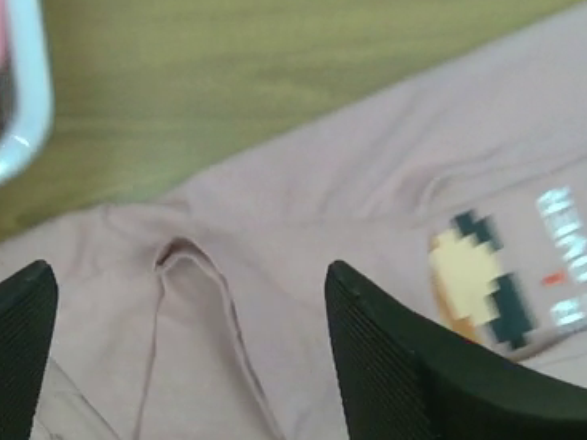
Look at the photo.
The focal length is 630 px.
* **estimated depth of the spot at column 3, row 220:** 345 millimeters
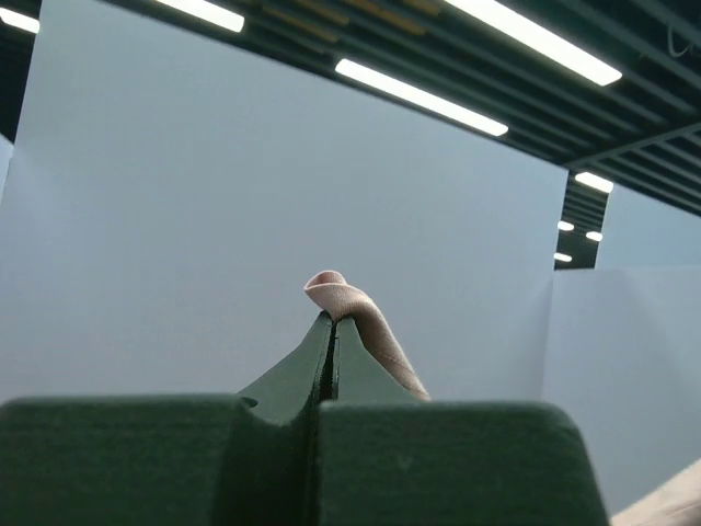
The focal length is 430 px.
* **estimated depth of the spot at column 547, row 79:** 1996 millimeters
